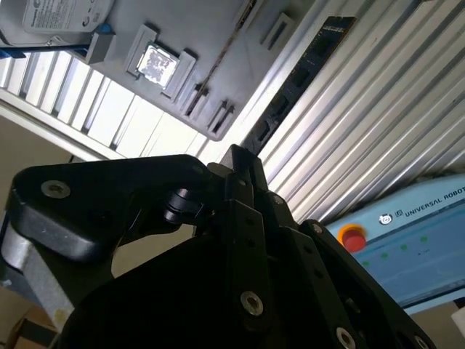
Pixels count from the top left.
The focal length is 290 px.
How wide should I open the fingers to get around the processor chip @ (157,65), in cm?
3.7 cm
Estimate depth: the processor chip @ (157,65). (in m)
0.308 m
